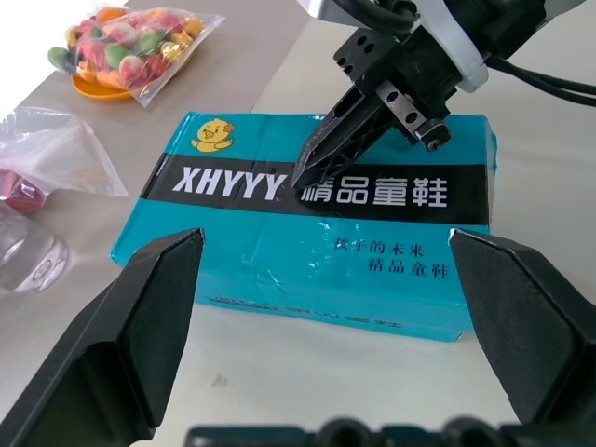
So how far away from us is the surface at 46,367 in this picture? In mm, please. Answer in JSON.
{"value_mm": 57}
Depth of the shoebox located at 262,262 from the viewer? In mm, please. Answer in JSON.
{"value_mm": 209}
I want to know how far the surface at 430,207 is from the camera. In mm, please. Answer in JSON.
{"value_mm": 199}
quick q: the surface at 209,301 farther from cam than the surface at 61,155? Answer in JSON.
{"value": false}
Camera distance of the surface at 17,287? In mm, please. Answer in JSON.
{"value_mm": 342}
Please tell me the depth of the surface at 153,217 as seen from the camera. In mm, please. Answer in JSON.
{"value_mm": 244}
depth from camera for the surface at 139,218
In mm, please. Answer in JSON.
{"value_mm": 247}
